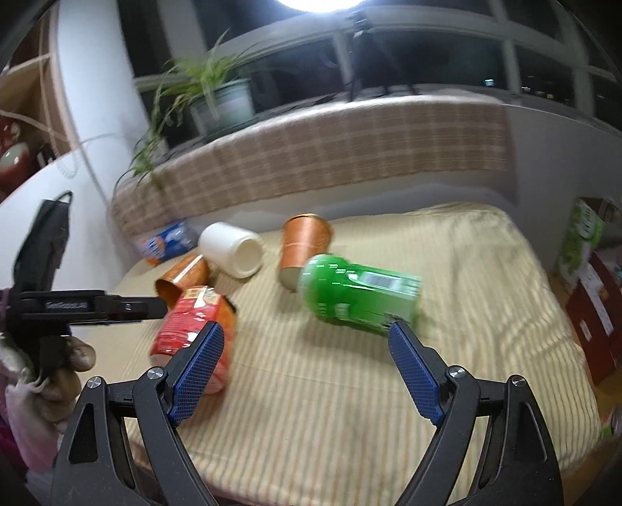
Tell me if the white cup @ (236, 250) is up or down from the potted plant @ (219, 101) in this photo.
Down.

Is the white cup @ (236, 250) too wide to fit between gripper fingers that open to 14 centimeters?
No.

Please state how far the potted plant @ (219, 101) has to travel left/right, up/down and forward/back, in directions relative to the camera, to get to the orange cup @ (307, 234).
Right by 18.7 centimeters, down by 30.4 centimeters and back by 10.3 centimeters.

